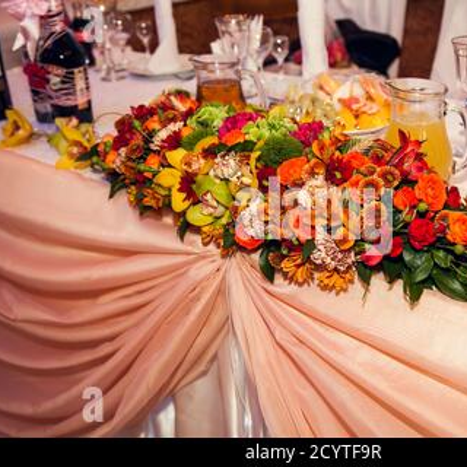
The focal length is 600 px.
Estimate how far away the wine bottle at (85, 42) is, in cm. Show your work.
Endpoints: (83, 17), (89, 65)
Actual span: about 13.9 cm
Span in the image = sqrt((89 - 83)^2 + (65 - 17)^2) = 48 px
Depth = focal length * actual span / span in the image = 600 * 13.9 / 48 = 173.8 cm
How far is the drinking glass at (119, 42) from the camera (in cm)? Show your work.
Endpoints: (118, 12), (117, 79)
Actual span: about 18.8 cm
Span in the image = sqrt((118 - 117)^2 + (79 - 12)^2) = 67 px
Depth = focal length * actual span / span in the image = 600 * 18.8 / 67 = 168.4 cm
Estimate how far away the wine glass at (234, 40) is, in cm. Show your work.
Endpoints: (240, 14), (240, 62)
Actual span: about 11.1 cm
Span in the image = 62 - 14 = 48 px
Depth = focal length * actual span / span in the image = 600 * 11.1 / 48 = 138.8 cm
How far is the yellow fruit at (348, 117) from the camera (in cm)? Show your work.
Endpoints: (343, 107), (352, 130)
Actual span: about 4.5 cm
Span in the image = sqrt((352 - 343)^2 + (130 - 107)^2) = 25 px
Depth = focal length * actual span / span in the image = 600 * 4.5 / 25 = 108.0 cm
